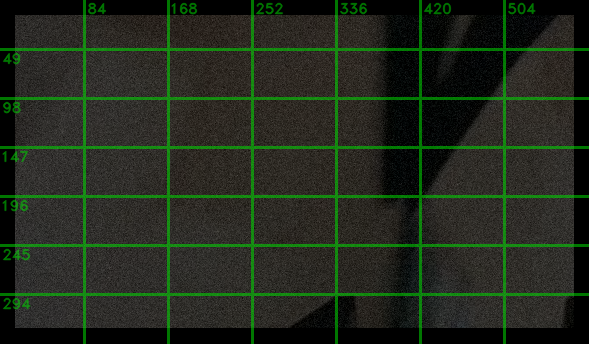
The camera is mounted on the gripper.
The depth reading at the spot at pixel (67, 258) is 0.194m.
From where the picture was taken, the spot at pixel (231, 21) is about 0.303m away.
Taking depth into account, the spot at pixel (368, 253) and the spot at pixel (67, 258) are 0.100m apart.
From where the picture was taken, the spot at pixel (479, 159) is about 0.265m away.
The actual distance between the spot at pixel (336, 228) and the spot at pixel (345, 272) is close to 0.020m.
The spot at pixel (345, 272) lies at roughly 0.206m from the camera.
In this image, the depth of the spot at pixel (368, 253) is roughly 0.214m.
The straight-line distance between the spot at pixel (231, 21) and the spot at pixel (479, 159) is 0.142m.
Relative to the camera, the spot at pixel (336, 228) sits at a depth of 0.220m.
